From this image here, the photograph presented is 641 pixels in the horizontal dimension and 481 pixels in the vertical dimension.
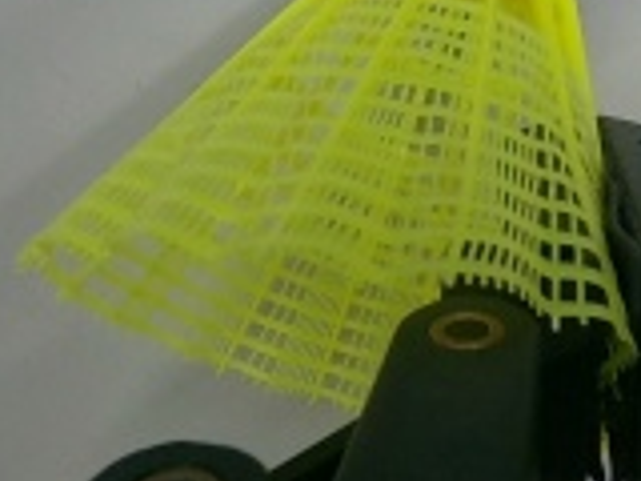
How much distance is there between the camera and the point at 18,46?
0.431 feet

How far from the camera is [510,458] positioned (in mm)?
61

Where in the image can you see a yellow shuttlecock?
(374, 178)

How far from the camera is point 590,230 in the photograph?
0.087 metres

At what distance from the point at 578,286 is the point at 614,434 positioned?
0.016 m

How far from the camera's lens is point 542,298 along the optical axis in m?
0.083

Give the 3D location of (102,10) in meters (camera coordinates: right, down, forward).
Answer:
(-0.029, -0.032, 0.131)

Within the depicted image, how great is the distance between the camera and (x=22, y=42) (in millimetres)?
131

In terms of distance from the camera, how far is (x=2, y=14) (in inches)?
5.19

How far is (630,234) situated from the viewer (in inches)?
3.30

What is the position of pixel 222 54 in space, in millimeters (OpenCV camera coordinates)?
(-13, -26, 129)

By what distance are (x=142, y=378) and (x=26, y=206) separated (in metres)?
0.028

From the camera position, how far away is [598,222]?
0.089 metres

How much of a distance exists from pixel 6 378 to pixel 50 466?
0.013 metres
